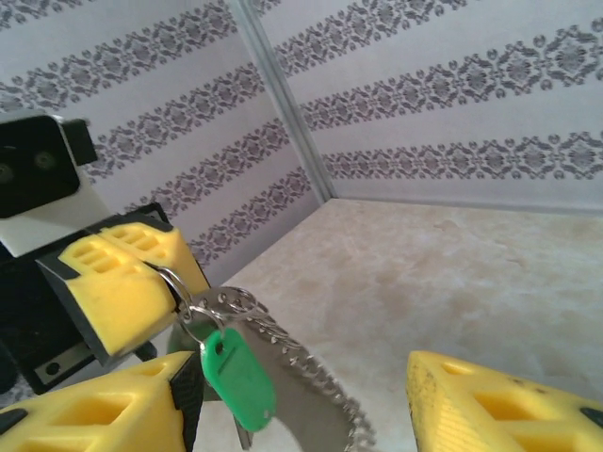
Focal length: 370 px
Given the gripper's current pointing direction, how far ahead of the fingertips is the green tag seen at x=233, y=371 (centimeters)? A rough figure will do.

about 3 centimeters

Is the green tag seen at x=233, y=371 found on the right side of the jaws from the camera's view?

nope

